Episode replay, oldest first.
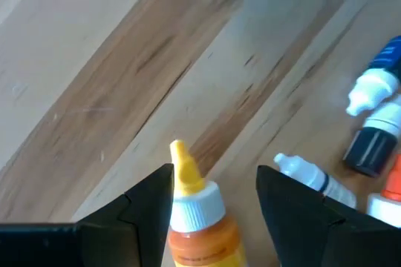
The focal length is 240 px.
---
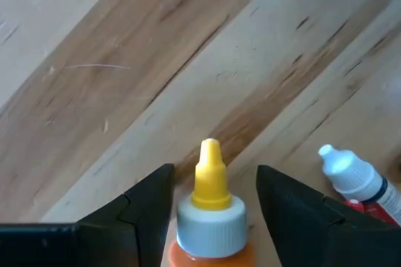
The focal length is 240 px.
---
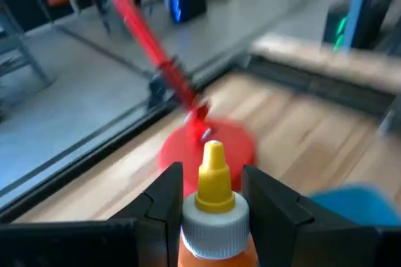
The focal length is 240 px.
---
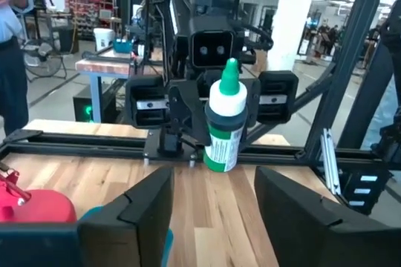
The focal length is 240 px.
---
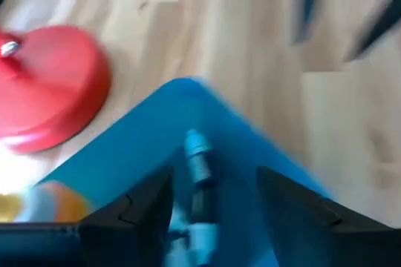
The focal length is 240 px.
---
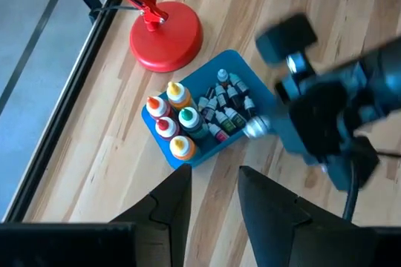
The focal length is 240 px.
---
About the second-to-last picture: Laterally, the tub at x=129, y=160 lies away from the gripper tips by 0.062 m left.
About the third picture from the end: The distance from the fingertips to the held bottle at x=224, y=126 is 0.075 m.
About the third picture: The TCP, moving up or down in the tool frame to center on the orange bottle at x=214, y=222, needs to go 0.002 m down.
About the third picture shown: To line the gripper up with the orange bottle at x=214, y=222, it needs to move 0.004 m left.
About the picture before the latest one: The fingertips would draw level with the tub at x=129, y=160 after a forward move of 0.068 m.
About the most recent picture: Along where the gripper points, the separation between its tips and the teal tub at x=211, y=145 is 0.290 m.
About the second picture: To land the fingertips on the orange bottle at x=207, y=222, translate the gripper 0.006 m left, 0.004 m down and 0.025 m back.
